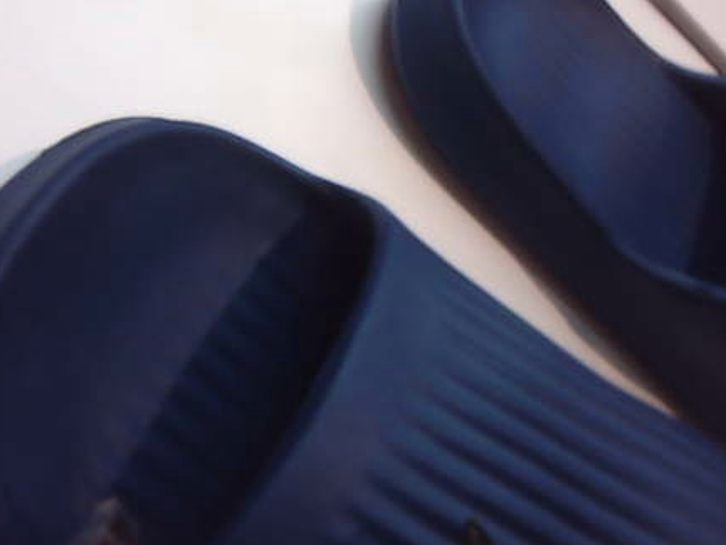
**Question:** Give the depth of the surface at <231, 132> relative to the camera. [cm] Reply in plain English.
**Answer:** The distance between the lens and the surface at <231, 132> is 18.9 cm.

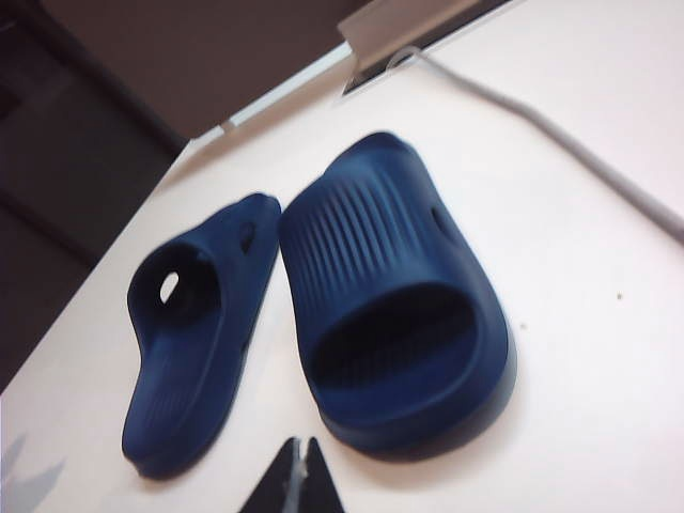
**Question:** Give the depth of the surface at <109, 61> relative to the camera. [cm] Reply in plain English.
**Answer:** The distance between the lens and the surface at <109, 61> is 82.4 cm.

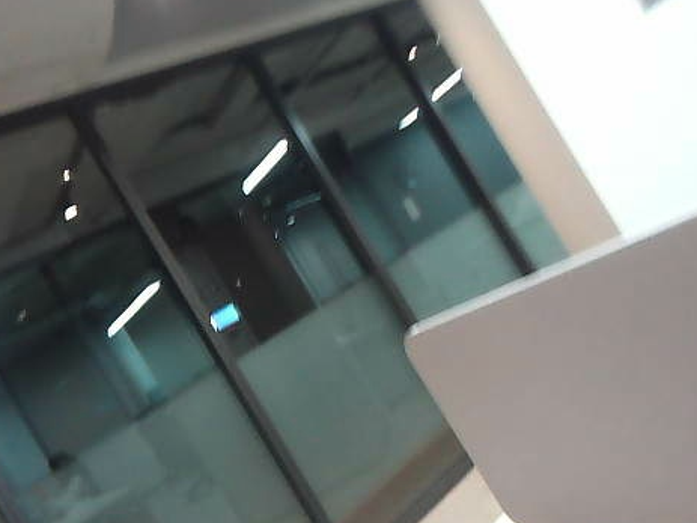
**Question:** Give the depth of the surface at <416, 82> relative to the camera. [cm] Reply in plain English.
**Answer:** The distance between the lens and the surface at <416, 82> is 428.2 cm.

